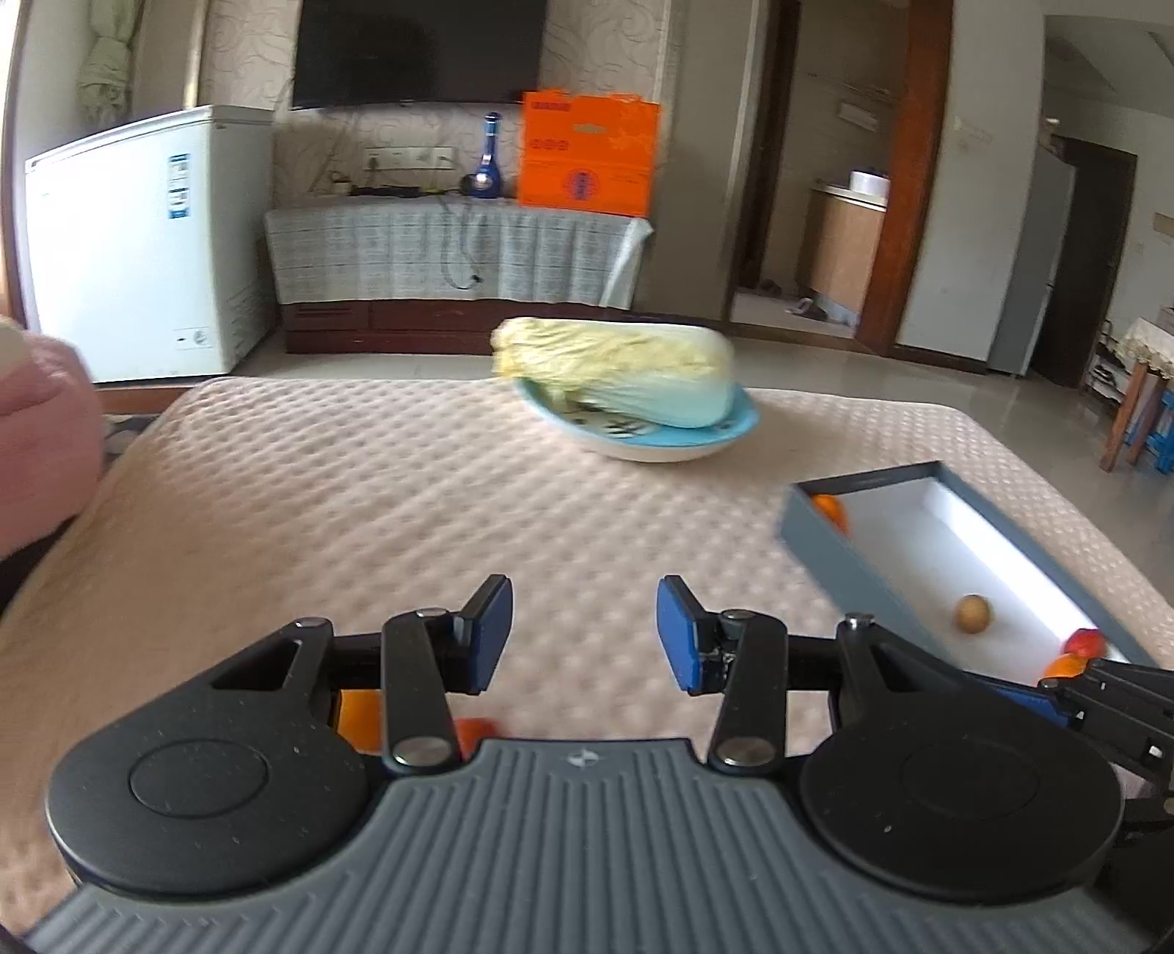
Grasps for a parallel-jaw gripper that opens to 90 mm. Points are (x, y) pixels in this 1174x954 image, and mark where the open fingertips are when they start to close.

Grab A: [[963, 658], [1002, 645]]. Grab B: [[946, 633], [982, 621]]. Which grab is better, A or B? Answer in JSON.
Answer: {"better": "B", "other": "slips"}

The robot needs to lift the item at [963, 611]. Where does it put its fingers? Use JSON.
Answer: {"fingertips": [[927, 605], [1001, 650]]}

